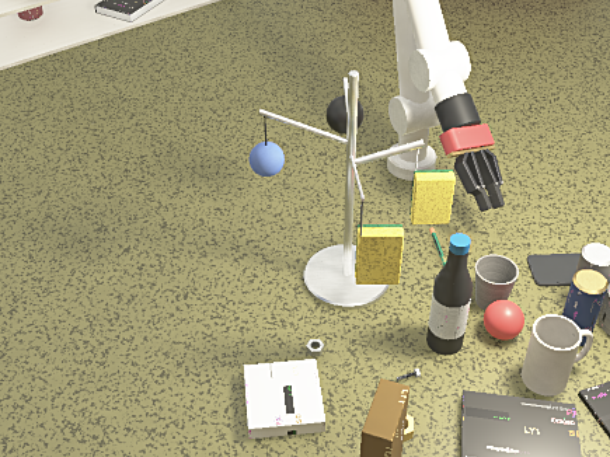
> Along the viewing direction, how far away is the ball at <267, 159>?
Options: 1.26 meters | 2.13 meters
1.26 meters
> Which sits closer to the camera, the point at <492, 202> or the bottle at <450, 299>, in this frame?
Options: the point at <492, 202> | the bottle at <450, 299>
the bottle at <450, 299>
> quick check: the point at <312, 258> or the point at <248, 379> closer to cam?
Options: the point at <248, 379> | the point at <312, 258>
the point at <248, 379>
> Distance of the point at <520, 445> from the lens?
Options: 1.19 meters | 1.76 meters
1.19 meters
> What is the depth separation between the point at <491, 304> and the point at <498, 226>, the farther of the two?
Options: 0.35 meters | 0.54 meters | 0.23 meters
0.23 meters
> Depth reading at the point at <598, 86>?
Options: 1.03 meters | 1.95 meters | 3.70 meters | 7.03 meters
1.95 meters
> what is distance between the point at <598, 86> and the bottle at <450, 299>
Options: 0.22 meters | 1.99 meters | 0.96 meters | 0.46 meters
0.96 meters
